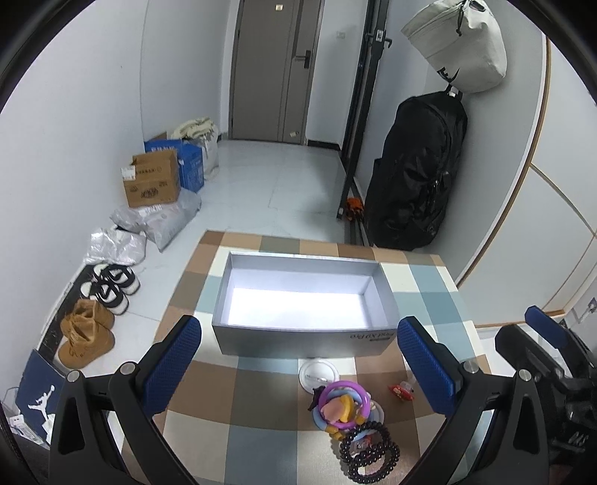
the small red trinket at 401,390 distance from the box at 298,337 - 13.5 centimetres.
point 204,68 distance from the table at 238,406 - 217.3 centimetres.
point 242,111 distance from point 276,432 - 258.2 centimetres.
point 369,122 distance from point 318,296 - 130.6 centimetres.
point 223,258 distance from point 172,135 - 128.3 centimetres.
less depth (point 242,111 vs the box at 298,337) - The box at 298,337.
